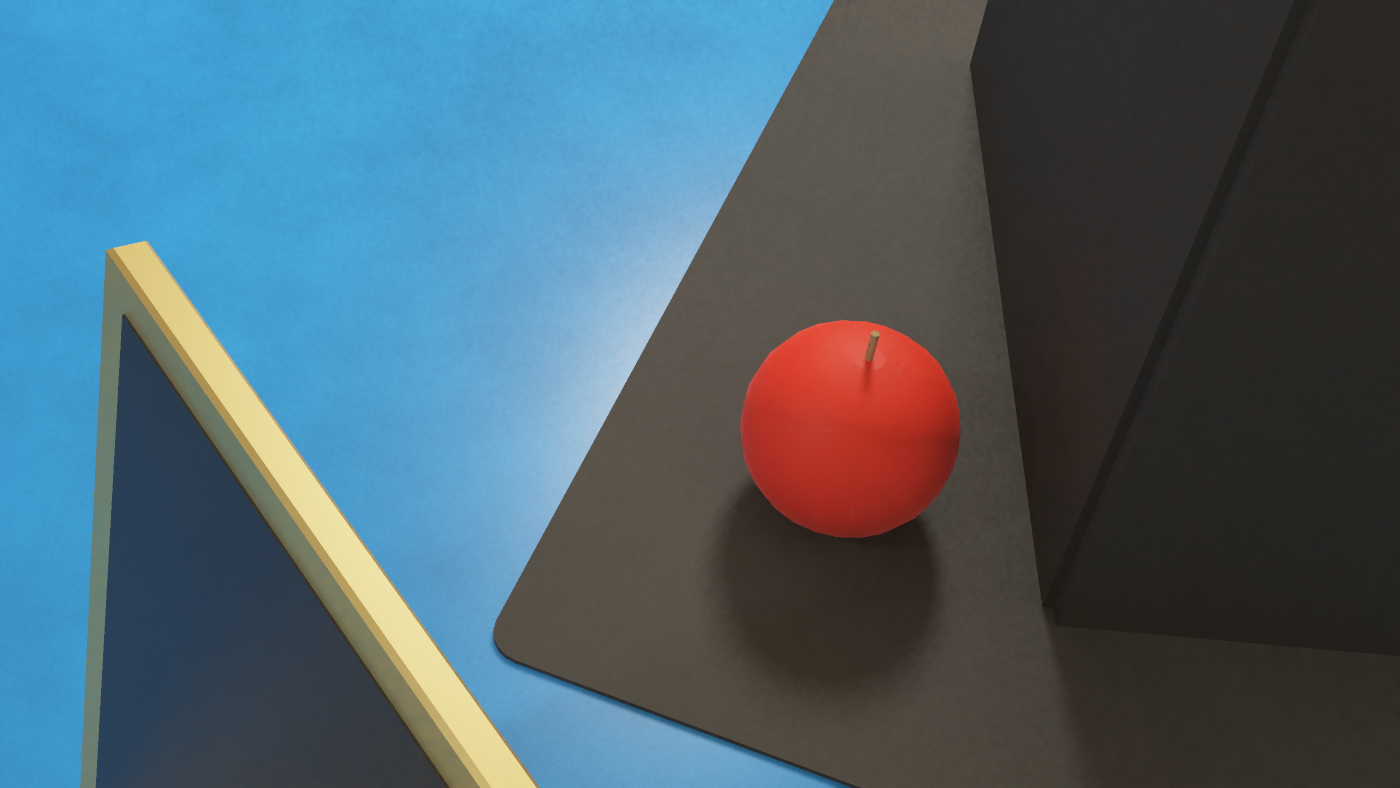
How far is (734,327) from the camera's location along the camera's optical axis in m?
0.656

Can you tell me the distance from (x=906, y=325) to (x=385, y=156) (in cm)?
19.7

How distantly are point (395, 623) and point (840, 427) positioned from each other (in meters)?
0.270

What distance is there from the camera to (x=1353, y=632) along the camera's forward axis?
0.585 meters

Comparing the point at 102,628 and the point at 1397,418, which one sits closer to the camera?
the point at 102,628

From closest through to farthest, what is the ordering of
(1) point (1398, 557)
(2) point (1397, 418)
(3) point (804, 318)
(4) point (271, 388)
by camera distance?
(2) point (1397, 418), (1) point (1398, 557), (4) point (271, 388), (3) point (804, 318)

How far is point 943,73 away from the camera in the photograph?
771mm

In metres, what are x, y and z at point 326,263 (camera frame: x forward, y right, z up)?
(0.655, -0.126, 0.044)

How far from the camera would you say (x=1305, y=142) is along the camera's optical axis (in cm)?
44.9

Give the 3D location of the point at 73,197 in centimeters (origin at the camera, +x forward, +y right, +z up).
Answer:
(66.2, -21.4, 6.7)

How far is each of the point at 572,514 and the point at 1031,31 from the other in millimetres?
240

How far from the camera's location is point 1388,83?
0.437 meters

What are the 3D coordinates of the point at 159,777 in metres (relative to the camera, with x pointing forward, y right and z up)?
(0.405, -0.113, -0.080)

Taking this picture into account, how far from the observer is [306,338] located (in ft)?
2.068

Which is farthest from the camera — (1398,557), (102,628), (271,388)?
(271,388)

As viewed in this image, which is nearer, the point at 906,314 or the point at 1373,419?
the point at 1373,419

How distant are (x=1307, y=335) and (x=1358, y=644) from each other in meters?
0.139

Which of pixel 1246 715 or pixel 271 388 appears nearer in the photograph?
pixel 1246 715

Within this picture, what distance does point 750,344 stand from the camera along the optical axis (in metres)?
0.652

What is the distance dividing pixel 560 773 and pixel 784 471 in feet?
0.357

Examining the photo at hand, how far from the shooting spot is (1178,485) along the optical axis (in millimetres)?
538

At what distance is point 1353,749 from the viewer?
0.567 m

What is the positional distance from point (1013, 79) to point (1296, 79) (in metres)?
0.265
